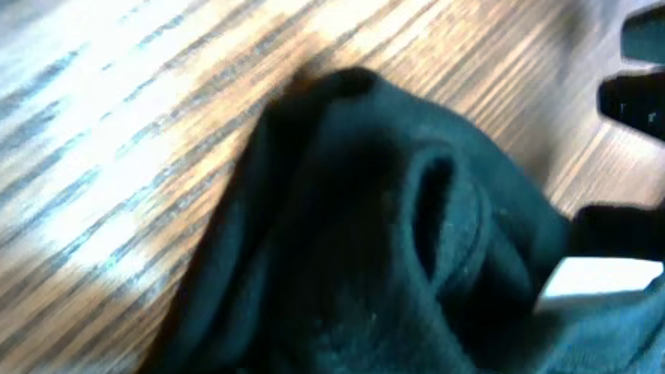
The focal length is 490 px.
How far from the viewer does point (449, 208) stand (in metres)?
0.091

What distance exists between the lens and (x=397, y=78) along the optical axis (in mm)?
97

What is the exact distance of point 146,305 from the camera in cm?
7.4

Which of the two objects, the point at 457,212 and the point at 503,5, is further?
the point at 503,5

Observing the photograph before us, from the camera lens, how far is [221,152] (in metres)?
0.073

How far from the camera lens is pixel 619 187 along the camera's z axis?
0.879 ft

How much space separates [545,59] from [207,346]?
11.7 centimetres

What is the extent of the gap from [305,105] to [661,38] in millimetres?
130

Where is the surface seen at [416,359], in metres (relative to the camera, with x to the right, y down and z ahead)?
(0.014, 0.029, 0.082)

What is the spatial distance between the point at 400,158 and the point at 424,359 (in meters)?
0.034

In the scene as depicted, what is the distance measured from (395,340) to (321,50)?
49 mm

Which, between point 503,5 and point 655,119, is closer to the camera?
point 503,5

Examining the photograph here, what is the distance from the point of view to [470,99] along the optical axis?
120 mm

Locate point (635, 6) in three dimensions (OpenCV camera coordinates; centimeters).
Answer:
(10.0, -6.0, 17.4)

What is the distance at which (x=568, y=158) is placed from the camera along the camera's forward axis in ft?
0.620

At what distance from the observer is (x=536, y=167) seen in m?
0.171

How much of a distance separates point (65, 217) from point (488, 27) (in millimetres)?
96

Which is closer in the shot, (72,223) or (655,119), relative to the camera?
(72,223)

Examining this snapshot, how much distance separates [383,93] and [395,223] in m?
0.023

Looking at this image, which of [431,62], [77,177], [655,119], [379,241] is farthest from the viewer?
[655,119]

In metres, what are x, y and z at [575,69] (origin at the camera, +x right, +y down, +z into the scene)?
(0.075, -0.036, 0.160)

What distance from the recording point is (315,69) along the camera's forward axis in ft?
0.264

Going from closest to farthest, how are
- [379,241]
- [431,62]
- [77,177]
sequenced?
[77,177] < [379,241] < [431,62]
